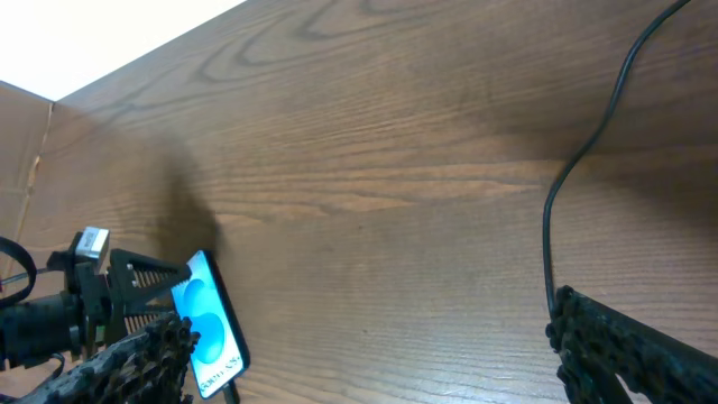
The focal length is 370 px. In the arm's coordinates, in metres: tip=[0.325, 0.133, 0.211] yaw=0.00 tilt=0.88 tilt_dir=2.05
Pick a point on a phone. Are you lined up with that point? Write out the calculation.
Phone: at (220, 358)
Where the gripper would land if it went straight down: (495, 328)
Offset right in the picture: about -0.285 m
Offset up in the picture: about -0.036 m
Picture right, in the arm's axes = (cos(yaw), sin(yaw)) = (cos(0.00), sin(0.00)) = (1.000, 0.000)
Picture up, in the arm's axes = (-sin(yaw), cos(yaw)) = (0.000, 1.000)
Move = offset right * picture right + offset up * picture up = -0.285 * (1.000, 0.000) + (-0.036) * (0.000, 1.000) = (-0.285, -0.036) m
Goal = tip + move = (0.325, 0.133) + (-0.285, -0.036) = (0.040, 0.097) m
Length of the move = sqrt((-0.285)^2 + (-0.036)^2) = 0.287 m
Lined up (within 0.02 m)? 0.287 >= 0.02, so no
